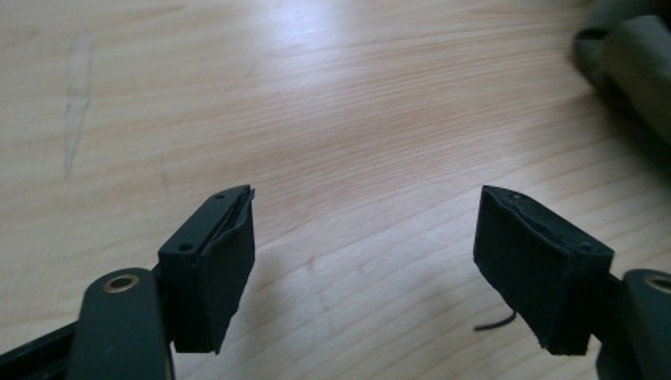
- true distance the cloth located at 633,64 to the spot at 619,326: 5 inches
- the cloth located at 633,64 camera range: 6 inches
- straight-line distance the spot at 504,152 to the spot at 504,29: 3 inches
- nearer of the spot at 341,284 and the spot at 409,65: the spot at 341,284
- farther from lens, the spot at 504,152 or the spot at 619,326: the spot at 504,152
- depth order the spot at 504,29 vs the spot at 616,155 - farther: the spot at 504,29
